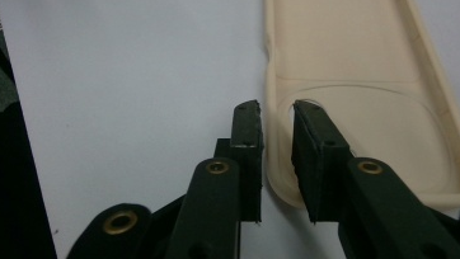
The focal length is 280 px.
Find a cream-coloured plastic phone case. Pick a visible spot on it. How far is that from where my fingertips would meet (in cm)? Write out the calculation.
Where the fingertips would meet: pixel (273, 122), depth: about 11.2 cm
Cream-coloured plastic phone case: pixel (355, 62), depth: about 14.1 cm
Ahead = object depth - fingertip depth = 14.1 - 11.2 = 2.9 cm
Right of the fingertips: about 4.4 cm
Down from the fingertips: about -2.9 cm
Distance = sqrt(ahead^2 + right^2 + down^2) = sqrt(2.9^2 + 4.4^2 + (-2.9)^2) = 6.0 cm
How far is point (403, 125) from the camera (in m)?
0.124
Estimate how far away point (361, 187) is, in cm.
5.9
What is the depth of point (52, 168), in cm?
11.2
